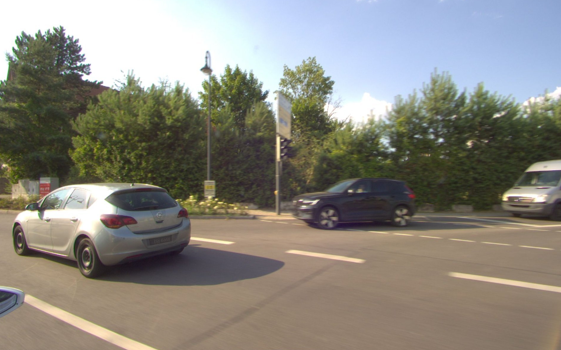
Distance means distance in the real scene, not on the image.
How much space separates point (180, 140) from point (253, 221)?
716 cm

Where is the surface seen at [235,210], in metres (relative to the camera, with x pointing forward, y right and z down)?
(12.09, -1.87, 1.44)

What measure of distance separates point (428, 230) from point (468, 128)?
9480 millimetres

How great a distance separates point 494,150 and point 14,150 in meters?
31.3

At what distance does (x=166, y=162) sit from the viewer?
15.5 meters

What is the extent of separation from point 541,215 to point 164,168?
58.2 feet

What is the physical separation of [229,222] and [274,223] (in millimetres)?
1683

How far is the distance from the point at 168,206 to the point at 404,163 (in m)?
13.1

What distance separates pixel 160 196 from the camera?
16.8 feet

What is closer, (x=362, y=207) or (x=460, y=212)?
(x=362, y=207)

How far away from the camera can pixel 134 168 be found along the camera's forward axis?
53.5 feet

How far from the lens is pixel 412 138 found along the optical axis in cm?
1552

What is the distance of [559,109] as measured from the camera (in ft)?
58.0

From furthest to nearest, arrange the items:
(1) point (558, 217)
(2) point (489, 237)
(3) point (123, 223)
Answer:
1. (1) point (558, 217)
2. (2) point (489, 237)
3. (3) point (123, 223)

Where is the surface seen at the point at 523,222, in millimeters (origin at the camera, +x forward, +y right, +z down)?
(11520, 9680, 1840)

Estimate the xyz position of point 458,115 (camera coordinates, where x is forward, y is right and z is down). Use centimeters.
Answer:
(1539, 941, -301)

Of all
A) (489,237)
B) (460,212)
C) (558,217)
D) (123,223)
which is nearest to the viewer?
(123,223)

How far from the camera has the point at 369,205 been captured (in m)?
9.52

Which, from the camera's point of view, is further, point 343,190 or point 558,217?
point 558,217

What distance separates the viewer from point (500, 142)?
16.1 meters

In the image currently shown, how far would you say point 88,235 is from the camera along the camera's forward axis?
14.9 ft

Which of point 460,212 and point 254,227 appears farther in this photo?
point 460,212

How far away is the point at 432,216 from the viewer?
45.3 feet
